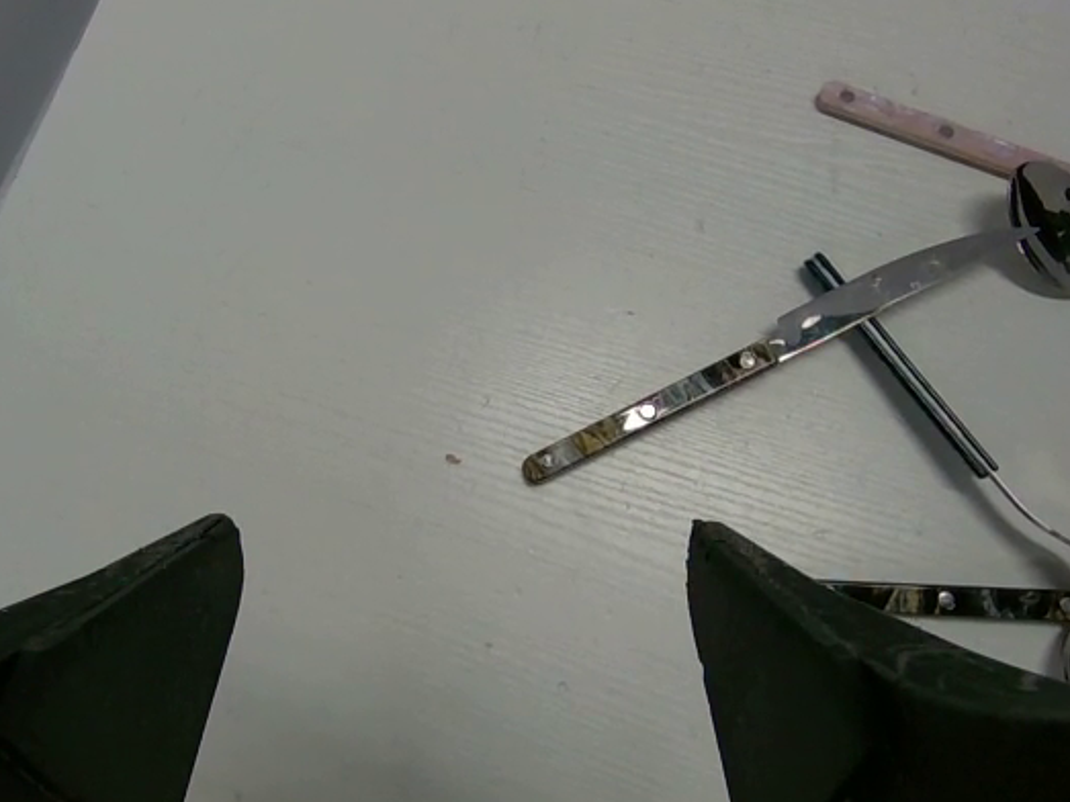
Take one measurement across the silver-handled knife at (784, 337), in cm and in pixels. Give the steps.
True span: about 23.5 cm
Opposite edges: (522, 469), (1002, 229)
Span in pixels = sqrt((1002 - 522)^2 + (469 - 229)^2) = 537 px
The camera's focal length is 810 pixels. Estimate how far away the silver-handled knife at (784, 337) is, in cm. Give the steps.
Depth = focal length * true span / span in pixels = 810 * 23.5 / 537 = 35.4 cm
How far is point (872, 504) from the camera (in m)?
0.33
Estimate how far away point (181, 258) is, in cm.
37.6
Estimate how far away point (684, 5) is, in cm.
38.5
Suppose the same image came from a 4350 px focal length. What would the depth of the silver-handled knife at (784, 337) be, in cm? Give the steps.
Depth = focal length * true span / span in pixels = 4350 * 23.5 / 537 = 190.4 cm
